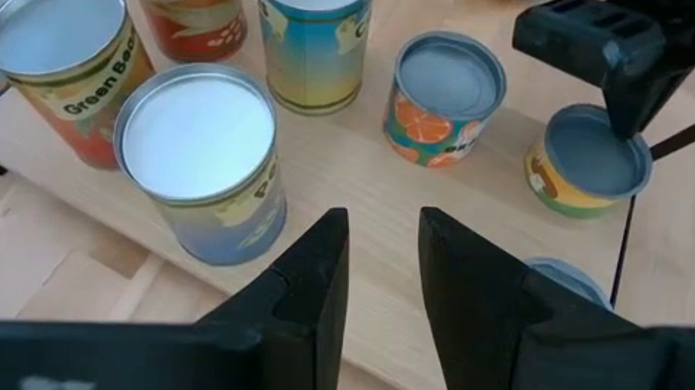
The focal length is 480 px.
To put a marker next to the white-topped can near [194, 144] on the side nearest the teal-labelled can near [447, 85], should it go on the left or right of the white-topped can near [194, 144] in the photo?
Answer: Right
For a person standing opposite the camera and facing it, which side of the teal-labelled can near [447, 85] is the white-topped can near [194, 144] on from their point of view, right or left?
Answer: Right
